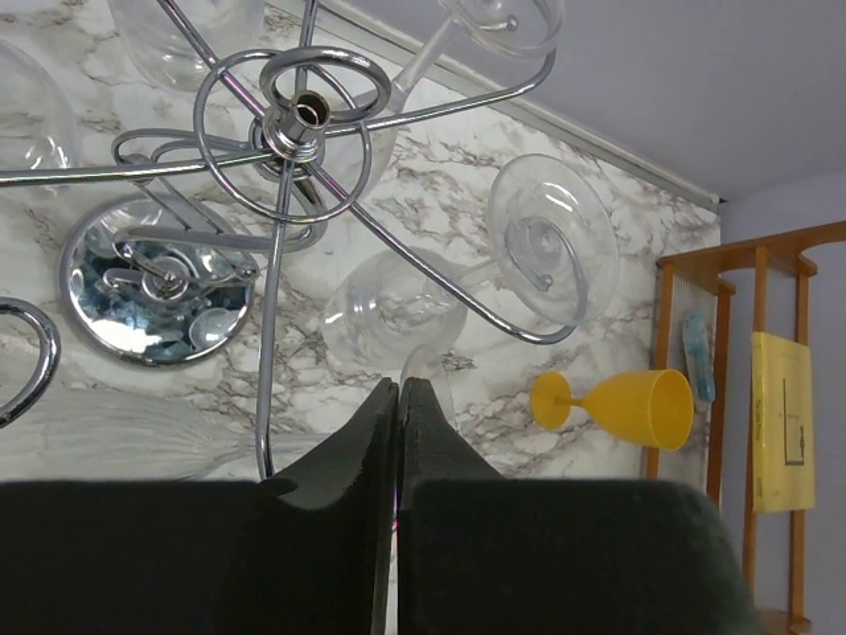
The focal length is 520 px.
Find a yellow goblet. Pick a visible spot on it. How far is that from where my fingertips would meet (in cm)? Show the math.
Where the fingertips would meet: at (402, 389), depth ≈ 14.9 cm
Yellow goblet: at (641, 406), depth ≈ 51.9 cm
Forward = object depth − fingertip depth = 51.9 − 14.9 = 37.0 cm
Right of the fingertips ≈ 22.2 cm
Down from the fingertips ≈ 6.4 cm
Straight-line distance = √(forward² + right² + down²) = √(37.0² + 22.2² + 6.4²) = 43.6 cm
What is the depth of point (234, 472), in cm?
45.6
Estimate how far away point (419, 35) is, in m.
0.587
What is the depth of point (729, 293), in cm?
88.0
